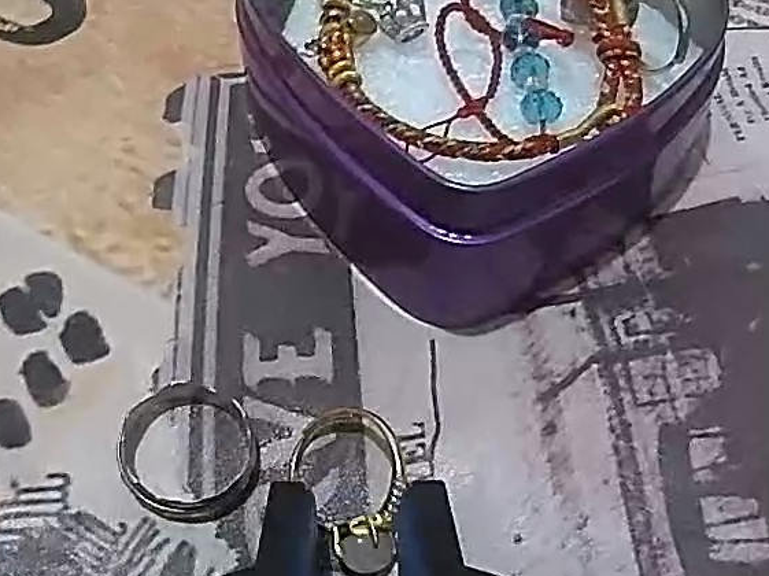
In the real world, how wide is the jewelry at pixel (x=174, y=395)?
0.9 inches
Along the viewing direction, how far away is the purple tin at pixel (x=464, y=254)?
5.2 inches
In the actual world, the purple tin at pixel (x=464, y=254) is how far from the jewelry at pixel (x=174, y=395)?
2.0 inches
